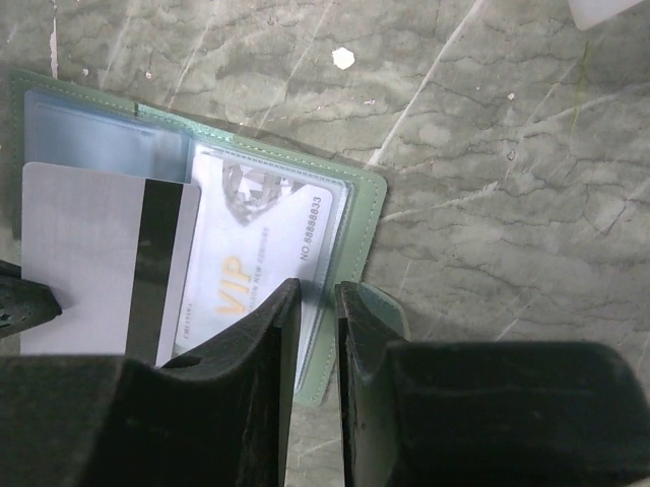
what is distance of the green cover seen at (368, 203) to the camera
Roughly is fine. -> 0.14 meters
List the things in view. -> Green card holder, cards, black gripper, grey marbled surface
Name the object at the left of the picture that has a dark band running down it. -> A card with a black stripe
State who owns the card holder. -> I can't tell from the photo who owns the card holder.
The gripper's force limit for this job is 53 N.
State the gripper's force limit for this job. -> The gripper's force limit for this job is 53 N.
